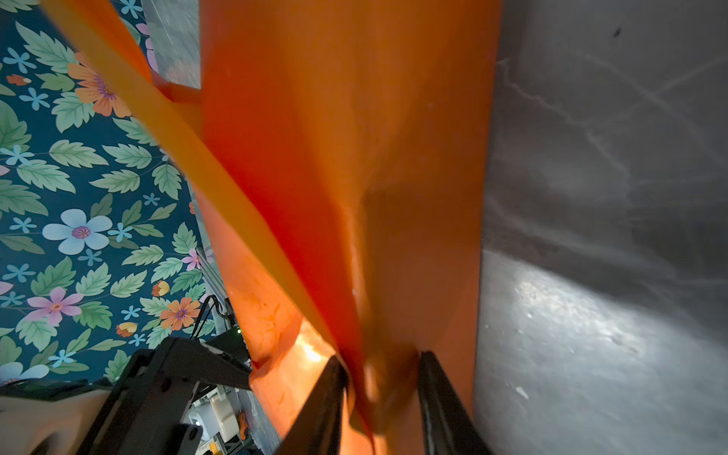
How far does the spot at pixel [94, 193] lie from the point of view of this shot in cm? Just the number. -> 51.7
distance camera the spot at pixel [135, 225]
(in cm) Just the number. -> 57.4
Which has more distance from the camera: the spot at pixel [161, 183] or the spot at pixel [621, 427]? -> spot at pixel [161, 183]
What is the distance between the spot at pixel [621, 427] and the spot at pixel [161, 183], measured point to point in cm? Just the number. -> 78.5
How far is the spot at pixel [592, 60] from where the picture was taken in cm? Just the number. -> 8.1
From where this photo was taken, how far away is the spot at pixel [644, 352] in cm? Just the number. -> 9.1
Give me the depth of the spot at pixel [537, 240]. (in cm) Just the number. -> 10.6
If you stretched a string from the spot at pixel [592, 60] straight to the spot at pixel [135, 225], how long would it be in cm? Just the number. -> 79.8
